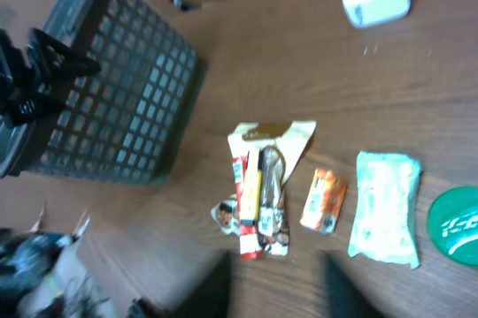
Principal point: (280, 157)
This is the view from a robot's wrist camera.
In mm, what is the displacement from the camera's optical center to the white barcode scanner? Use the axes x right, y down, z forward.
[132, -218, 428]
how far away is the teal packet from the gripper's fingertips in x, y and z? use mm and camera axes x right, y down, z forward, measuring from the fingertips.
[126, -18, 242]
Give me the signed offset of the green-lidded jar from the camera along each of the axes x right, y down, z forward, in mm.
[155, 52, 230]
